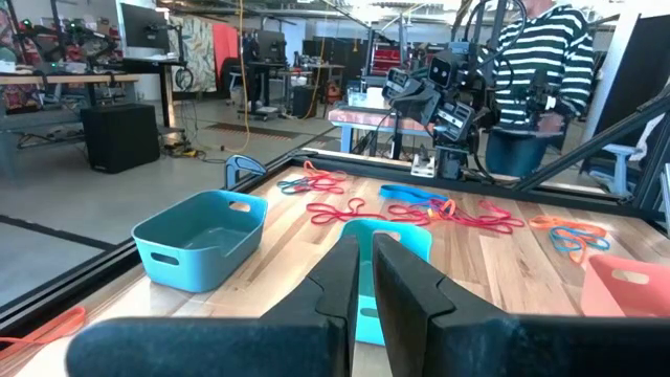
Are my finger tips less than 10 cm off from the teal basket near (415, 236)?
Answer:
no
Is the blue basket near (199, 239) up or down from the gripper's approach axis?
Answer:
down
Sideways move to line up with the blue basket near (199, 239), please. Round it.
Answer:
19 cm to the left
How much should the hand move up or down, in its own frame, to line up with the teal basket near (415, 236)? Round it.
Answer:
13 cm down
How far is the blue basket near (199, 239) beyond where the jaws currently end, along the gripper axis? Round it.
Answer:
around 30 cm
